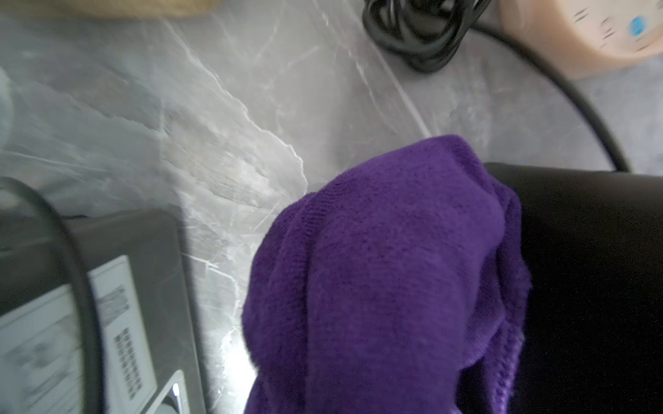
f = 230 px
Is the surface at <224, 70> less than 10 centimetres away from where the picture was taken? Reply YES or NO.
Answer:
NO
In three-dimensional space, how far apart are the surface at <224, 70> and the surface at <240, 145>? Roughly is fine. Say it as you would aloud.
Answer:
five centimetres
Between the surface at <544, 28> and the surface at <560, 141>, which is further from where the shot was taken?
Answer:
the surface at <560, 141>
Is the surface at <517, 71> further away from the camera than the surface at <536, 34>? Reply YES or NO.
Answer:
YES
I need the actual distance from the surface at <517, 71> to the surface at <560, 141>, not the on-screen one. Roughly is fine. Say it as you would aloud.
Answer:
seven centimetres
Please give distance of the surface at <536, 34> from the surface at <407, 100>. Roughly is fine. Say it as you would aloud.
Answer:
nine centimetres
How far from the camera would you say the surface at <407, 100> is? Roughly is fine. Say it as you would aloud.
Answer:
eighteen centimetres
